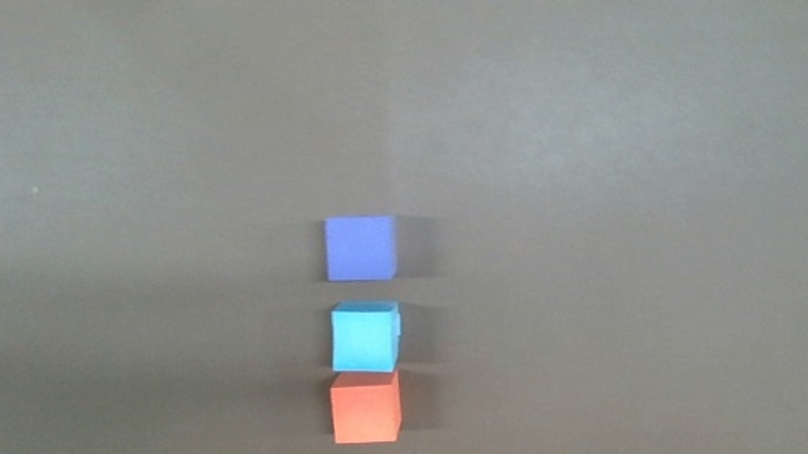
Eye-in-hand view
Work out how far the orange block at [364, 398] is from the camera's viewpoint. 60.9 centimeters
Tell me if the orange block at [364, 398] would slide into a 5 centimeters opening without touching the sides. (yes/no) no
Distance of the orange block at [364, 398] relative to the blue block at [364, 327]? 7.1 centimeters
